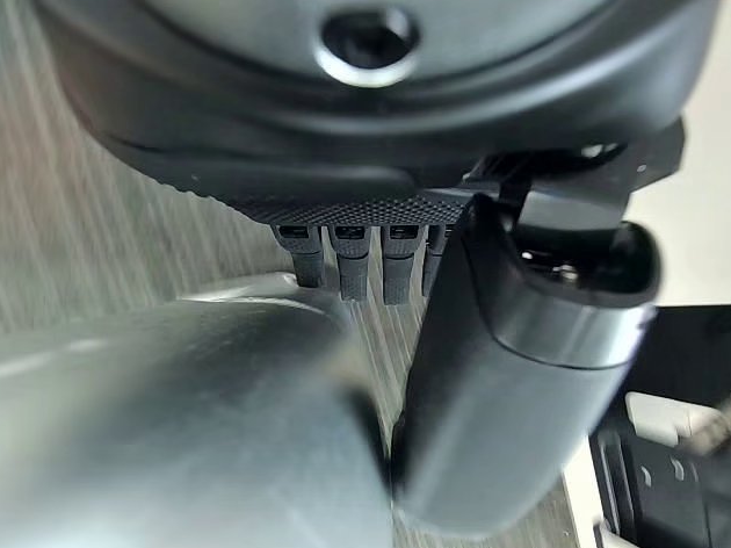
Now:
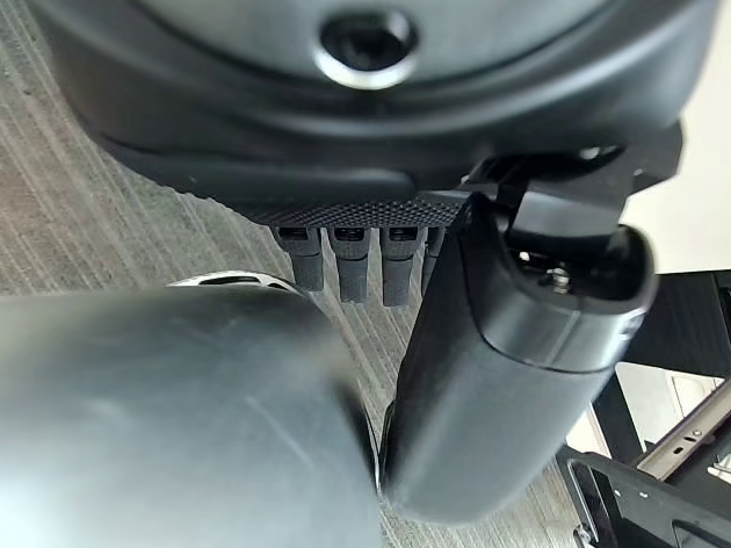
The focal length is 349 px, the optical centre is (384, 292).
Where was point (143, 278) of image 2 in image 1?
[205, 216]
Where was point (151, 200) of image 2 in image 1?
hidden
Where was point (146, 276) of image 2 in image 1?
[209, 216]
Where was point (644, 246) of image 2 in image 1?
on the gripper
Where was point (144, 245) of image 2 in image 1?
hidden
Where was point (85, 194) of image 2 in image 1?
hidden
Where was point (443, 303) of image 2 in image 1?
on the gripper
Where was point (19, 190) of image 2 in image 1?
hidden
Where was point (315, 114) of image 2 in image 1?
on the gripper
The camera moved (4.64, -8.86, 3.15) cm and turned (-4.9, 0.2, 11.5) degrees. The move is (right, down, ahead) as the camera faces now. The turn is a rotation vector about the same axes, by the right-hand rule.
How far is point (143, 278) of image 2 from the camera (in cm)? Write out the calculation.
Same point in image 1: (205, 216)
Lens distortion: small
With the camera's turn undone = (205, 216) rotated by (4.9, -0.2, -11.5) degrees = (185, 223)
Parallax in y = 223 - 278 = -55 px
Pixels from centre = 223 - 292 = -69 px
Depth = (focal length * move down - pixels from centre * move ahead) / parallax = (349 * (-8.86) - (-69) * 3.15) / (-55) = (-3092.14 - (-217.35)) / (-55) = -2874.79 / (-55) = 52.3 cm
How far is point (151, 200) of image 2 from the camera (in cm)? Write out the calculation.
Same point in image 1: hidden, so can't triangulate
Depth ≈ 51.6 cm
